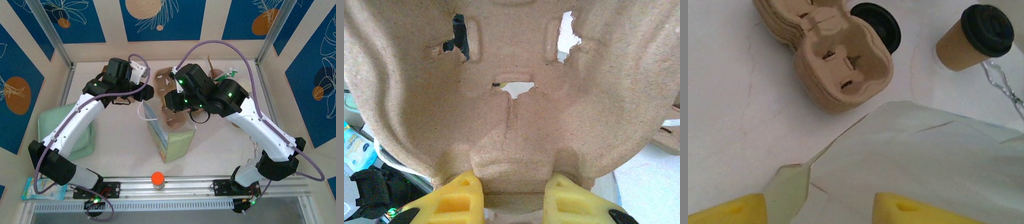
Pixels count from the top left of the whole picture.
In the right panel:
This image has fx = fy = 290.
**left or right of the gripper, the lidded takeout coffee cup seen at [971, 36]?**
right

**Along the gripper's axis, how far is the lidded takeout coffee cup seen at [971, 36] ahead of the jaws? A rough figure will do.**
14 inches

